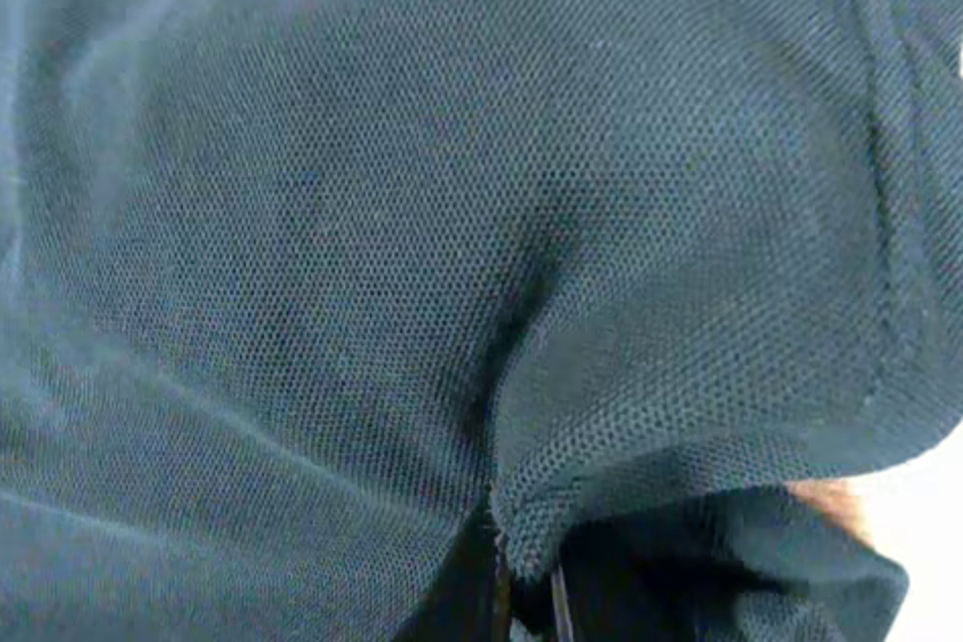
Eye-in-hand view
From fingertips to the dark fabric @ <429, 212>, what's the distance? Round it. Don't use digits. five centimetres
